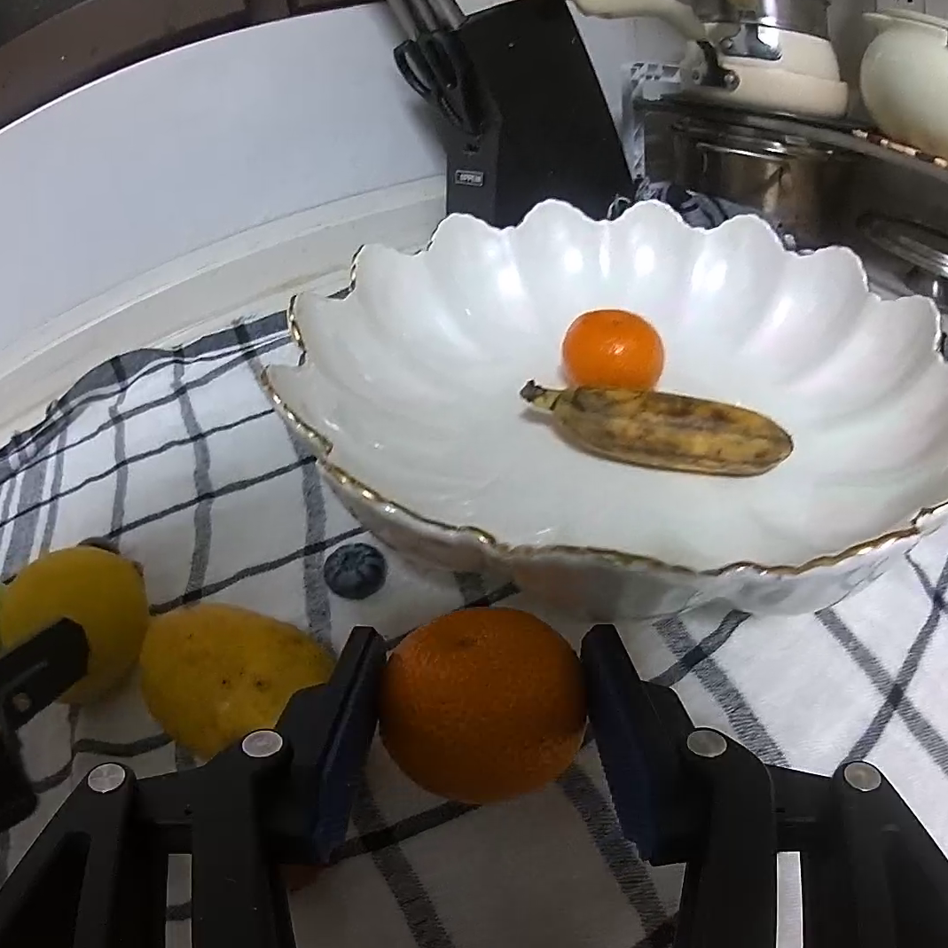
Prompt: Suppose the camera sits at the origin with axes x right, y down, z forward. Where, in mm, is the spotted small banana?
Response: (59, -25, 194)

Prompt: Please provide the camera-relative position of the blueberry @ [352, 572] as an (x, y, z) triple in mm, using the convention x right, y down, z forward.
Response: (-44, 26, 181)

